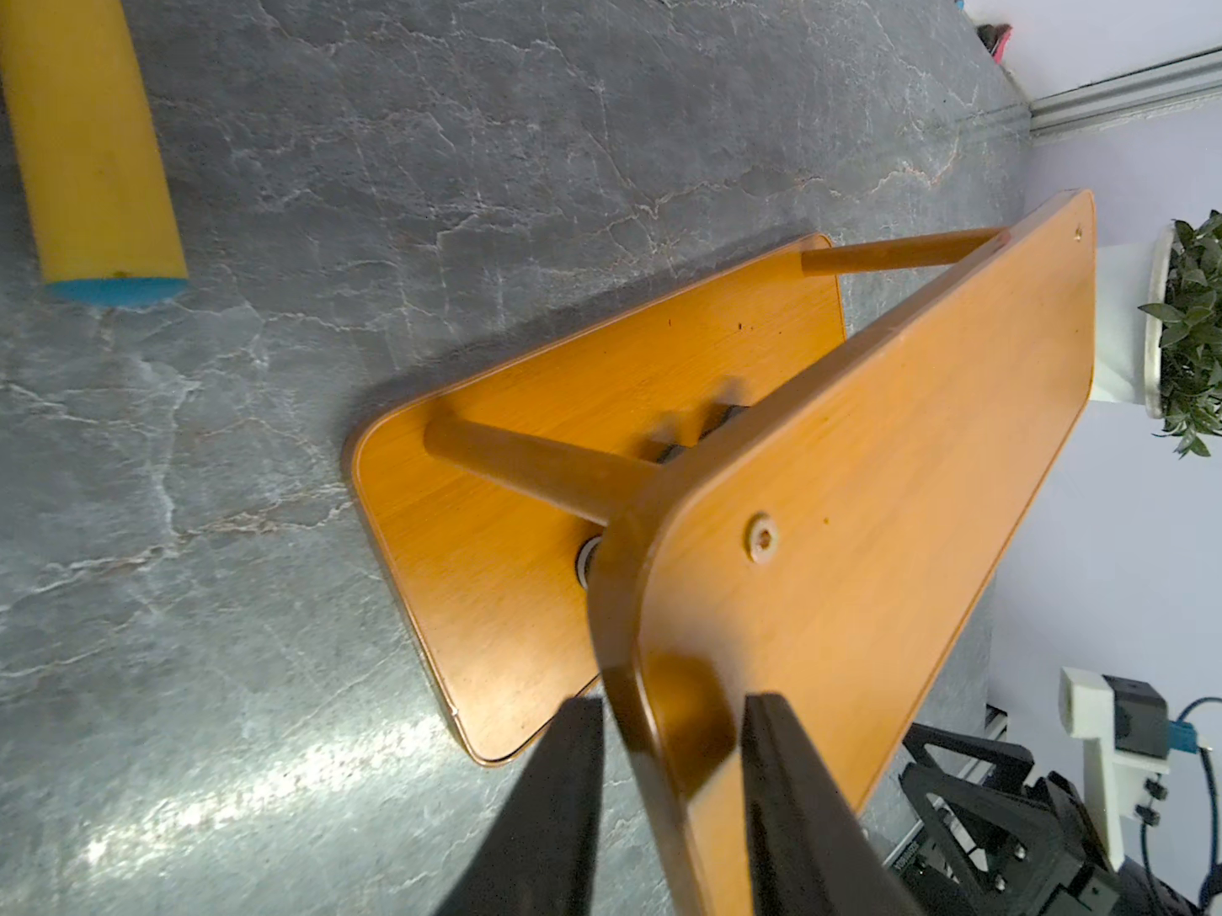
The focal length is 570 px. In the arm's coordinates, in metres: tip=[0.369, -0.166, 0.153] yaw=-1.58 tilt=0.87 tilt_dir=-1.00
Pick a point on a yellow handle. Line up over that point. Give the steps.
Yellow handle: at (79, 98)
Where the gripper would land: (663, 725)
Error right in the image ≈ -0.067 m
Error up in the image ≈ 0.111 m
Image right, in the arm's axes = (cos(yaw), sin(yaw)) = (cos(-1.58), sin(-1.58)) = (-0.009, -1.000)
Image up, in the arm's axes = (-sin(yaw), cos(yaw)) = (1.000, -0.009)
Move = error right · image right + error up · image up = -0.067 · (-0.009, -1.000) + 0.111 · (1.000, -0.009) = (0.112, 0.066) m
Goal = tip + move = (0.369, -0.166) + (0.112, 0.066) = (0.481, -0.100) m
Distance to move = √(0.112² + 0.066²) = 0.130 m
Lined up before the move (within 0.02 m)? 0.130 ≥ 0.02, so no
